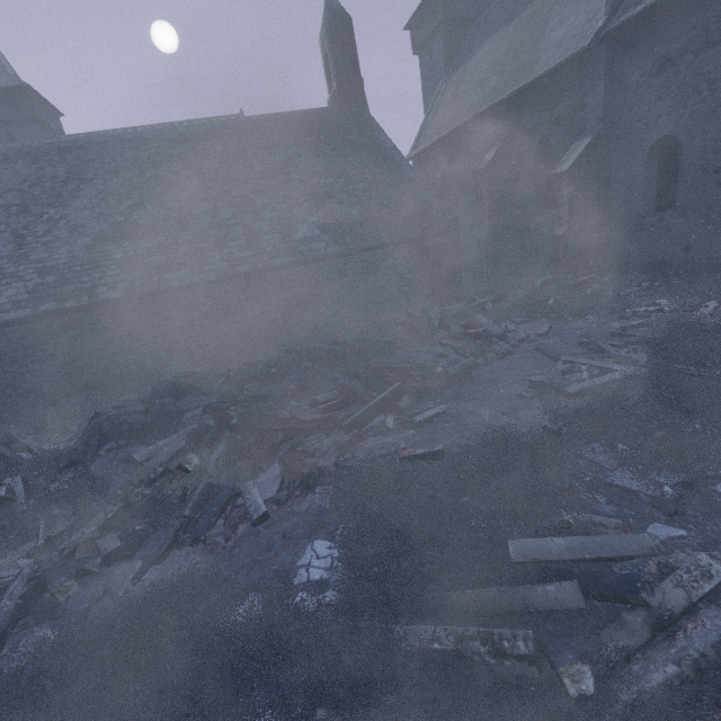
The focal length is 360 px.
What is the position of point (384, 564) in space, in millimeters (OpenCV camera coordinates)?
(222, 1874, 3305)

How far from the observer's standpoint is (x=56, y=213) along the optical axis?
40.2 ft

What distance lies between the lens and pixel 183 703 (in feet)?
8.56

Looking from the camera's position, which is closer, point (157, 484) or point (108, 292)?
point (157, 484)

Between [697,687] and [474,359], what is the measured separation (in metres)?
6.12

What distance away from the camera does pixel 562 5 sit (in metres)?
12.6

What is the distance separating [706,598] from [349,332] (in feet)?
34.3

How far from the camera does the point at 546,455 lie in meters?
4.27

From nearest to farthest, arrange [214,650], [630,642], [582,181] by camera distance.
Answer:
[630,642] → [214,650] → [582,181]

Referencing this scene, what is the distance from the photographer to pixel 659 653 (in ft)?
7.43

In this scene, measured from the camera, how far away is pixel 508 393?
256 inches

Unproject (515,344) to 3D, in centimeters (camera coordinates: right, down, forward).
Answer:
(370, -39, 860)

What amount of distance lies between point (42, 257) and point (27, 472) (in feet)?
25.5

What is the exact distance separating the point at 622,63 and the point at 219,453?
14.8 m

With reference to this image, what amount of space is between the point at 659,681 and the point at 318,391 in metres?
6.13

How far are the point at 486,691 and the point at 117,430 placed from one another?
692cm

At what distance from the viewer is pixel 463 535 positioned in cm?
344

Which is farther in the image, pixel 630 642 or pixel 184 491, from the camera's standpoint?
pixel 184 491

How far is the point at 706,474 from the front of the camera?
3.83 metres

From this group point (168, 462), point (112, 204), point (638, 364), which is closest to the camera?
point (168, 462)

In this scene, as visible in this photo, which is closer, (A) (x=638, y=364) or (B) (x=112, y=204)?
(A) (x=638, y=364)

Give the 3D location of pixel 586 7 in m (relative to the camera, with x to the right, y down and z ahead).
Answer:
(7.09, -11.09, 11.32)

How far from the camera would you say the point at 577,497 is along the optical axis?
3793 millimetres
